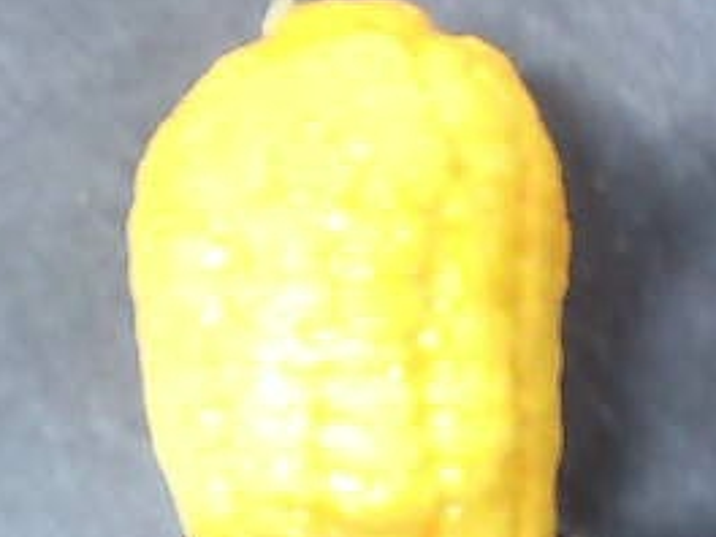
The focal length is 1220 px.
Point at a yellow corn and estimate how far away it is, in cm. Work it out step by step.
Position in the image: (348, 231)
Edge pixels: (178, 502), (552, 491)
Size in pixels = sqrt((552 - 178)^2 + (502 - 491)^2) = 374 px
Real size: about 3.3 cm
Depth = focal length * real size / size in pixels = 1220 * 3.3 / 374 = 10.8 cm
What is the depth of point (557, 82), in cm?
13.6
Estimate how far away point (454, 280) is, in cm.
10.1
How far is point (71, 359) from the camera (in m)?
0.137
